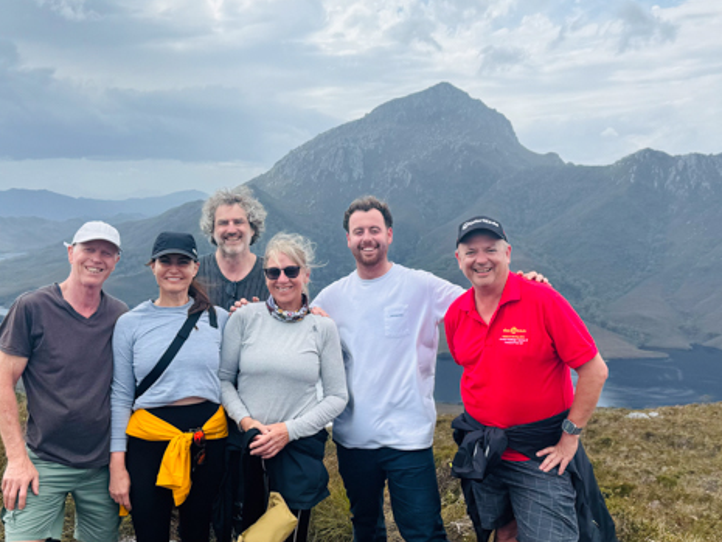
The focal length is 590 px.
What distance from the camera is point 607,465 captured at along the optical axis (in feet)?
53.8

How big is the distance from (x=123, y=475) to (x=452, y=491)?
7468 millimetres

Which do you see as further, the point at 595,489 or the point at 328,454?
the point at 328,454

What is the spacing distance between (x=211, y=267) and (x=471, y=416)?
7.76ft

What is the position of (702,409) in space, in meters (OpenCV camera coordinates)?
(15.43, 6.37, 27.78)

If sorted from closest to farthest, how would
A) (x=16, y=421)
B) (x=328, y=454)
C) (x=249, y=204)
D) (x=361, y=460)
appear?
1. (x=16, y=421)
2. (x=361, y=460)
3. (x=249, y=204)
4. (x=328, y=454)

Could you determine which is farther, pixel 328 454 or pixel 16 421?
pixel 328 454

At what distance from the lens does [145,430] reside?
3091 mm

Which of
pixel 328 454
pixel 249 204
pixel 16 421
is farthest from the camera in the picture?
pixel 328 454

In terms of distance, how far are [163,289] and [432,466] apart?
6.38 ft

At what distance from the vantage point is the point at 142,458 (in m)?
3.11

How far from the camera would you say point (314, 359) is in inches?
132

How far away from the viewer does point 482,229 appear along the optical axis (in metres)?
3.26

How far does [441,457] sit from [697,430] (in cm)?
1413

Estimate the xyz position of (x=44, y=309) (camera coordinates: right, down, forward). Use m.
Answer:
(-1.74, 0.22, 3.13)

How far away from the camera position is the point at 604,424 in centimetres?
2342

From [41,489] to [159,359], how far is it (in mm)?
940

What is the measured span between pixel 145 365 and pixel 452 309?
70.3 inches

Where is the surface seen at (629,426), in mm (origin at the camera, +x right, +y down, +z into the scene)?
(10078, 5938, 22880)

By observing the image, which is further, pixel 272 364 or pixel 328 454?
pixel 328 454

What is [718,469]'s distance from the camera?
664 inches

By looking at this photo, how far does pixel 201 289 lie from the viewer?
3.49m

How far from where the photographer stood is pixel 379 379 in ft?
11.8
